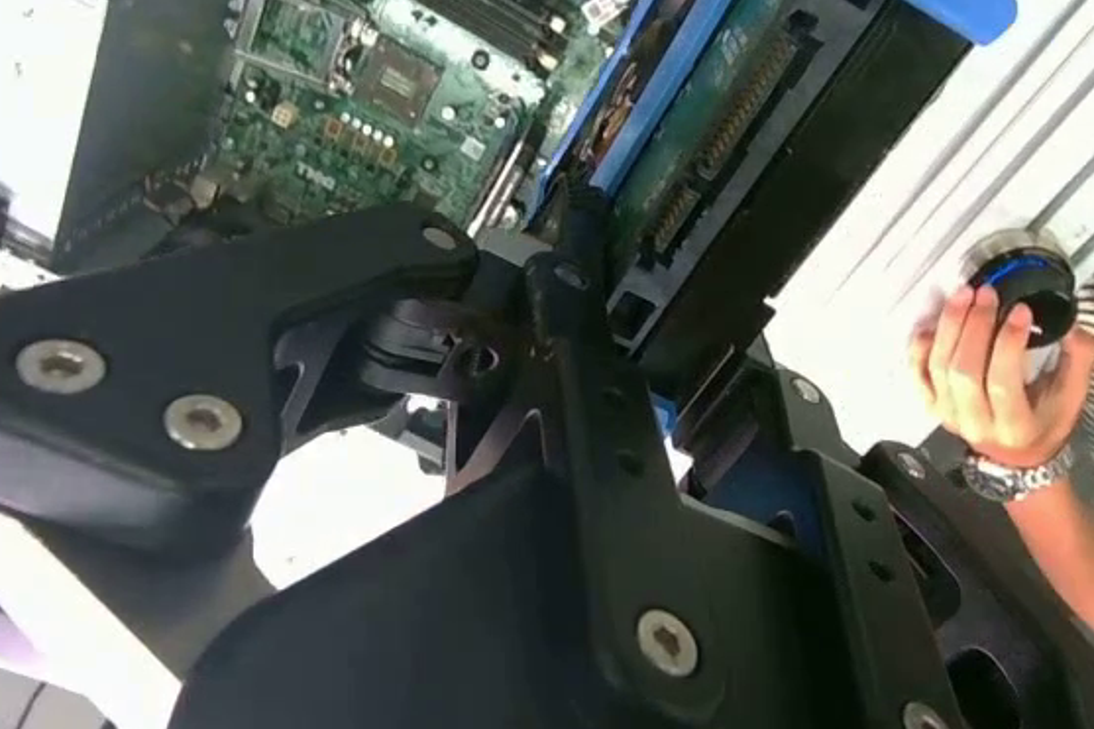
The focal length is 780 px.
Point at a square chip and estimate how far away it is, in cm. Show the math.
Position in the image: (395, 81)
Endpoints: (363, 63), (430, 97)
Span in the image = √((430 − 363)² + (97 − 63)²) = 75 px
Real span ≈ 4.4 cm
Depth = focal length × real span ÷ span in the image = 780 × 4.4 ÷ 75 = 45.8 cm
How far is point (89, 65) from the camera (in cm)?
33.2
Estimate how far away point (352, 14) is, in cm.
44.9
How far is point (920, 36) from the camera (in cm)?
10.2
